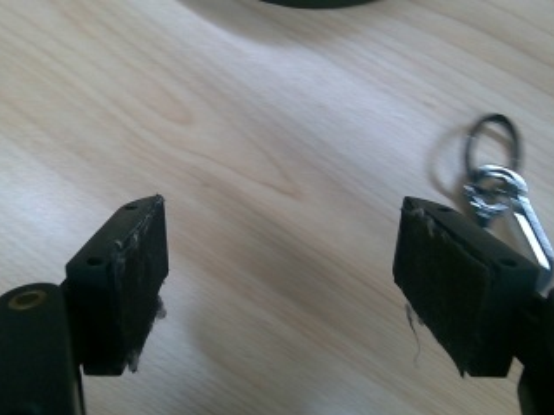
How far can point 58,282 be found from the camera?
13.3 cm

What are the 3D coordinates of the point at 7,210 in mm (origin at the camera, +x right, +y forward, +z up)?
(-101, 134, -1)

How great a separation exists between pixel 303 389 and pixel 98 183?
0.351 ft

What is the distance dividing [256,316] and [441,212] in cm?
7.6

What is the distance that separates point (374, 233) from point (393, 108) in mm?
48

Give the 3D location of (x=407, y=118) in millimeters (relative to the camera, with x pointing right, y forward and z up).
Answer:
(49, 145, 33)

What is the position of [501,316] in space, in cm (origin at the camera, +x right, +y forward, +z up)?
(4.0, 7.1, -2.0)

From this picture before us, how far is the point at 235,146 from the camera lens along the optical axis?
14.0 centimetres

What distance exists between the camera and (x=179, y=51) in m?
0.141

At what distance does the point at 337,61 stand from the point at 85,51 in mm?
96

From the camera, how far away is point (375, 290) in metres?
0.141

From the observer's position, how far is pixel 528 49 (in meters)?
0.150

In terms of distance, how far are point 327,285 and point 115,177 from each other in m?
0.088

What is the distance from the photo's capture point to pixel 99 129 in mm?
137

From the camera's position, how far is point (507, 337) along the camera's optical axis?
72 mm

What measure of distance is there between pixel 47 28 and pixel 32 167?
0.054 m

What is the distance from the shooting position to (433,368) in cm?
14.2

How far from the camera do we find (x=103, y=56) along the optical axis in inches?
5.47
